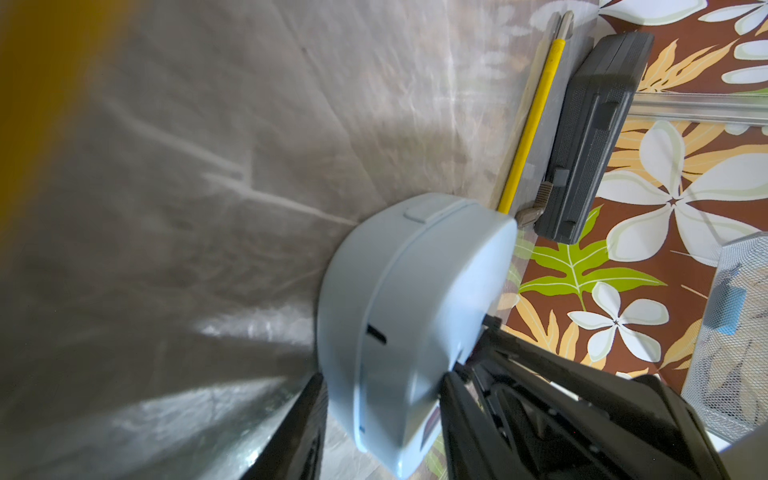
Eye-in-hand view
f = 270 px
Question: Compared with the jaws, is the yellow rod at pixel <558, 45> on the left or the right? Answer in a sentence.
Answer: With the gripper as reference, the yellow rod at pixel <558, 45> sits to the right.

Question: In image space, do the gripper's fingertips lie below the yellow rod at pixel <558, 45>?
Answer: Yes.

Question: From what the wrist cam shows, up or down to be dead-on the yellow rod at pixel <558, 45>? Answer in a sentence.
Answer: Seen from the hand camera, aiming at the yellow rod at pixel <558, 45> calls for a shift up.

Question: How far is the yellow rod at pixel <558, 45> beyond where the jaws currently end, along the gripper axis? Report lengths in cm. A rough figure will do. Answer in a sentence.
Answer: The approach depth from the fingertips to the yellow rod at pixel <558, 45> is about 19 cm.

